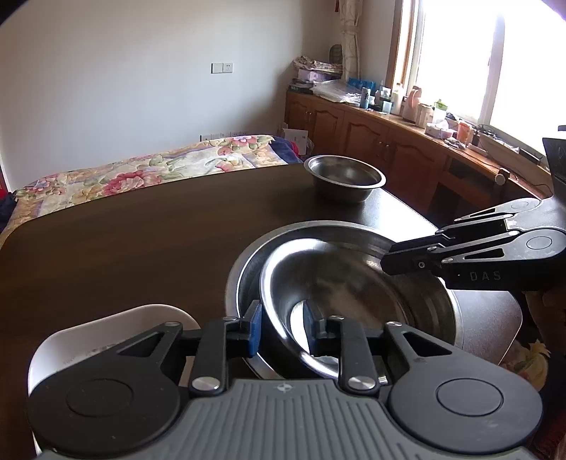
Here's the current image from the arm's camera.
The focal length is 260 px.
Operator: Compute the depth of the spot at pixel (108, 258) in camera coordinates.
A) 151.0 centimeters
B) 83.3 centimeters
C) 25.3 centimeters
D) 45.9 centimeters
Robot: C
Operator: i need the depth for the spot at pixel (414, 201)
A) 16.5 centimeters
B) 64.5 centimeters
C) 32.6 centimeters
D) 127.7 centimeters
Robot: D
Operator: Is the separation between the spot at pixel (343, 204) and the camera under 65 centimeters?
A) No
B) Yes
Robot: B
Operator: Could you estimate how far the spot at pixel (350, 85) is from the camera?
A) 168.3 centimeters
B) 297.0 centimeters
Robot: A
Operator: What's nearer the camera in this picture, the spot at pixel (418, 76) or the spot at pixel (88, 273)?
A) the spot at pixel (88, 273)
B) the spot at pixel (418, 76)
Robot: A
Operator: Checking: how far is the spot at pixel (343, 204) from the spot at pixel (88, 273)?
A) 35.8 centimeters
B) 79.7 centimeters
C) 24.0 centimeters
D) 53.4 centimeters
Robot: A
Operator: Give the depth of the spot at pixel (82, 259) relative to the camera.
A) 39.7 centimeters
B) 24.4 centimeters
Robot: B
